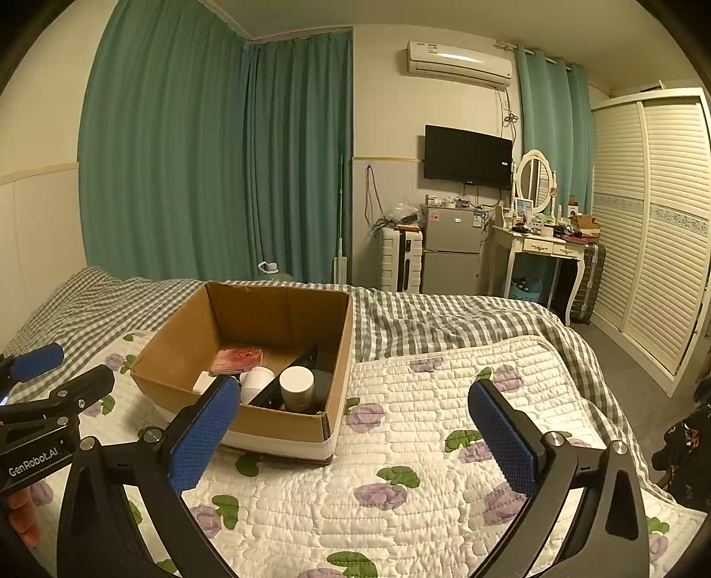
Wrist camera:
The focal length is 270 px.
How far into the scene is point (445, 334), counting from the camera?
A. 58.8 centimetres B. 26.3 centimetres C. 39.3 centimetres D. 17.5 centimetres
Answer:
C.
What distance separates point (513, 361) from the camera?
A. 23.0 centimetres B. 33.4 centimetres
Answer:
B.
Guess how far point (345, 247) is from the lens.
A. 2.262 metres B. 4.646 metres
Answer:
A.
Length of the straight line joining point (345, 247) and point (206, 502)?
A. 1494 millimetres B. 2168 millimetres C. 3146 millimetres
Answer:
B.
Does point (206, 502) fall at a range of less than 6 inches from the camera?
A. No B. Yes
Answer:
A.
